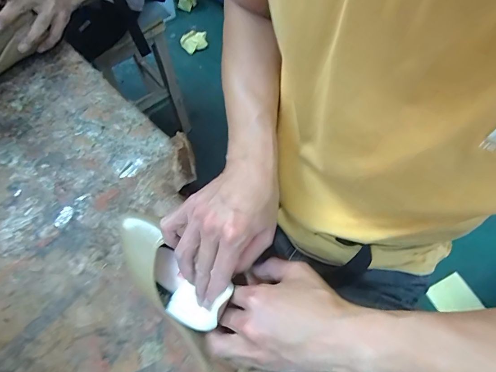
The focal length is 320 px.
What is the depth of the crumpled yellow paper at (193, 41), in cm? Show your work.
Edge pixels: (179, 43), (208, 43)
Actual span: about 14.1 cm
Span in the image = 208 - 179 = 29 px
Depth = focal length * actual span / span in the image = 320 * 14.1 / 29 = 155.6 cm
